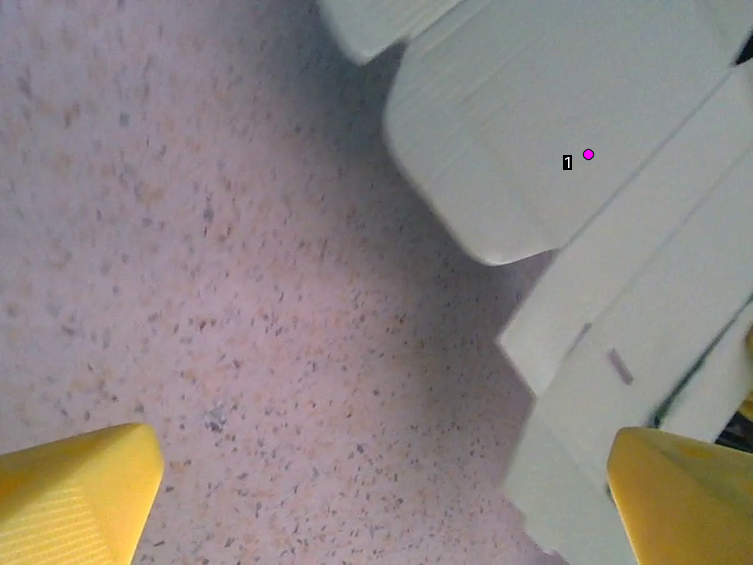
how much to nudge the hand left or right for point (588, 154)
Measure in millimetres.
84 millimetres to the right, approximately.

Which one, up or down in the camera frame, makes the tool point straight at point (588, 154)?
Head up to aim at point (588, 154).

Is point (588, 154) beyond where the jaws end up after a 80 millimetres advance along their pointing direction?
yep

